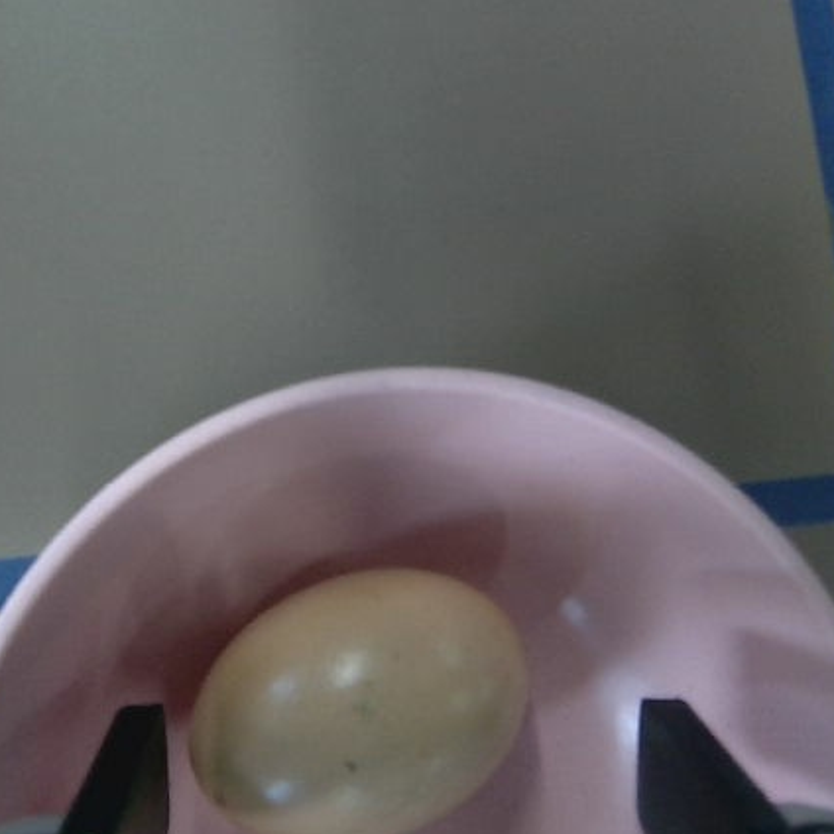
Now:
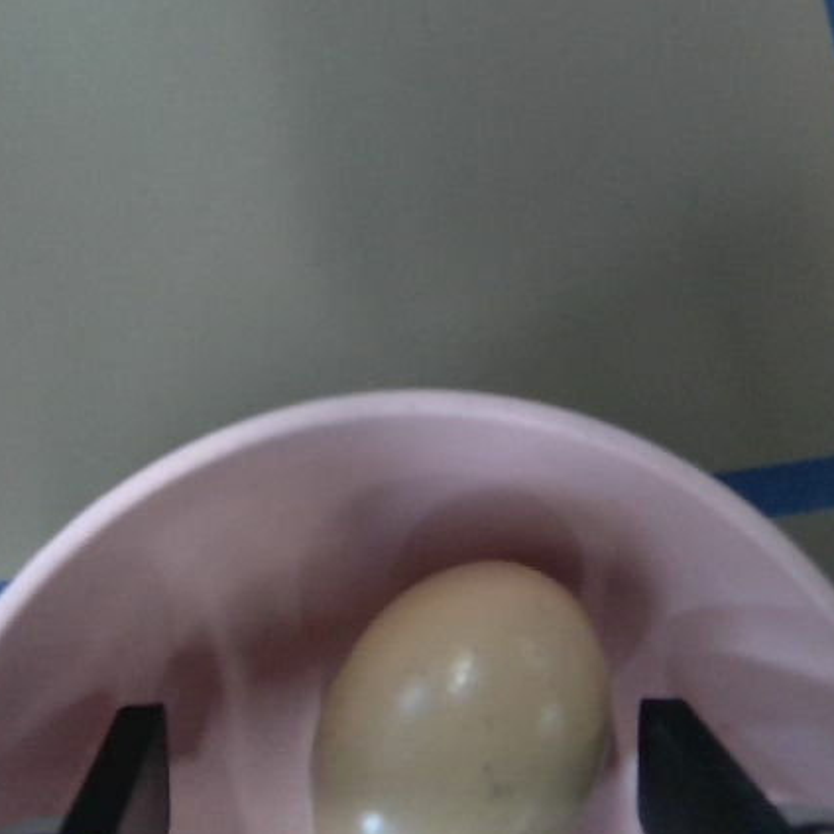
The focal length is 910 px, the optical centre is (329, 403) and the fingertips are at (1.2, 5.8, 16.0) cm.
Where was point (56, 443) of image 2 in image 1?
[68, 429]
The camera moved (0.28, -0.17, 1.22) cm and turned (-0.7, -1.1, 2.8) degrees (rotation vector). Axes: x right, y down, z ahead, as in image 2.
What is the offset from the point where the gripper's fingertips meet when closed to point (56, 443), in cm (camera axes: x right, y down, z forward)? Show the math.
Same point in image 1: (68, 429)
Lens distortion: small
Without the rotation = (68, 429) rotated by (0.7, 1.1, -2.8) degrees = (88, 430)
Parallax in x = 88 - 56 = 32 px
Pixels from centre = 88 - 329 = -241 px
Depth = (focal length · move right - pixels from centre · move ahead) / parallax = (910 · 0.28 - (-241) · 1.22) / 32 = (254.8 - (-294.02)) / 32 = 548.82 / 32 = 17.2 cm
Right of the camera = (x - centre x) · depth / focal length = (56 - 329) · 17.2 / 910 = -5.2 cm
Down from the camera = (y - centre y) · depth / focal length = (443 - 403) · 17.2 / 910 = 0.8 cm
From the fingertips = (right, down, depth) - fingertips = (-5.2, 0.8, 17.2) - (1.2, 5.8, 16.0) = (-6.4, -5.0, 1.2) cm
Would closing now pinch that exact spot? no
